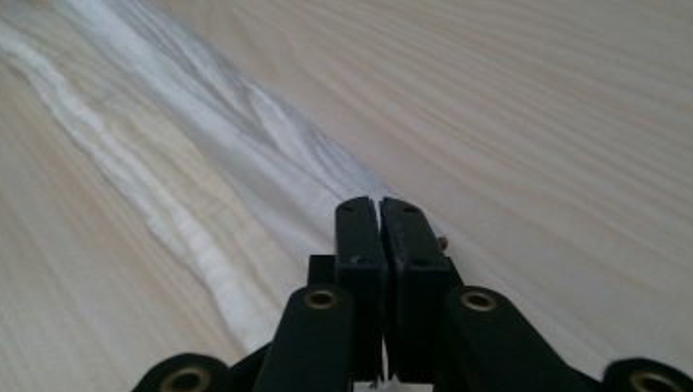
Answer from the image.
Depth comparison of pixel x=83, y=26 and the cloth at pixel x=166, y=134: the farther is pixel x=83, y=26.
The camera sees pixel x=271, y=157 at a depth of 182 mm.
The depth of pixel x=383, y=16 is 241 mm.
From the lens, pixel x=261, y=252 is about 162 mm away.
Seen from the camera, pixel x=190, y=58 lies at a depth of 219 mm.
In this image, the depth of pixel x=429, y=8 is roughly 243 mm.
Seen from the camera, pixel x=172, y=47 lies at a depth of 225 mm.
